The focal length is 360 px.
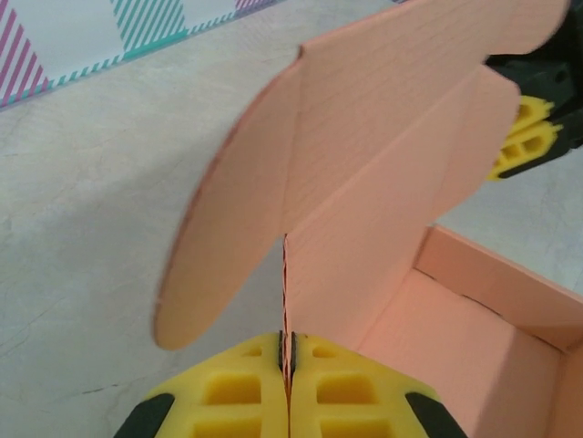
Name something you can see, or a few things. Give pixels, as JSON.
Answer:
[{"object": "paper box", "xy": [391, 129]}]

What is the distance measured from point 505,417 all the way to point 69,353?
243mm

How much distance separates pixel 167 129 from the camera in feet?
1.040

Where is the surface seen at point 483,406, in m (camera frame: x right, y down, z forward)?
(0.109, 0.103, 0.197)

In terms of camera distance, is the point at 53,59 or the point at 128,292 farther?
the point at 53,59

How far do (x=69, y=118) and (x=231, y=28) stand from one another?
0.751ft

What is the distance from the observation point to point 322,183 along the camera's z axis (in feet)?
0.292

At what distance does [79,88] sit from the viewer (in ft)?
1.114

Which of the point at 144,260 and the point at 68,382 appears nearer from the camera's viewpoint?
the point at 68,382

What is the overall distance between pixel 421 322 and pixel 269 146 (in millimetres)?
194

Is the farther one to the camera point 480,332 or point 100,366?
point 480,332

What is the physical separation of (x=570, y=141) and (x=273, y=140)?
0.206m

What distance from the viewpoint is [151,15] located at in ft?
1.313

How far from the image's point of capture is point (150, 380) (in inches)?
7.60

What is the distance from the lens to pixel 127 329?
208 mm

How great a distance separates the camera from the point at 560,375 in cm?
20.9

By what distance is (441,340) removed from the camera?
0.711 feet

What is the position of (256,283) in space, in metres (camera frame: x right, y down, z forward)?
(-0.020, 0.041, 0.234)
